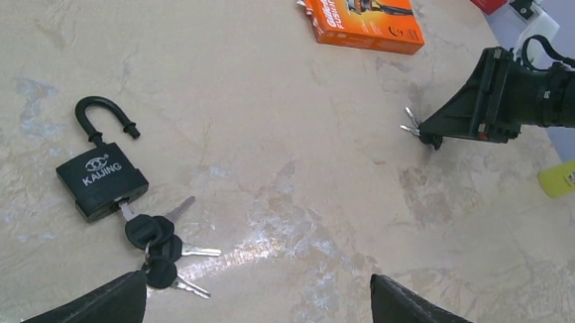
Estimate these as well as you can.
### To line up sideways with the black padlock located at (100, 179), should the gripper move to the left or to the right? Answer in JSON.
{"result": "left"}

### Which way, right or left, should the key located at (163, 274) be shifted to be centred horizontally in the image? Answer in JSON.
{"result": "right"}

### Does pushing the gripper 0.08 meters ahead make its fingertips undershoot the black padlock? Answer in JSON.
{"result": true}

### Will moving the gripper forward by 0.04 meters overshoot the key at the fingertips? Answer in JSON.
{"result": false}

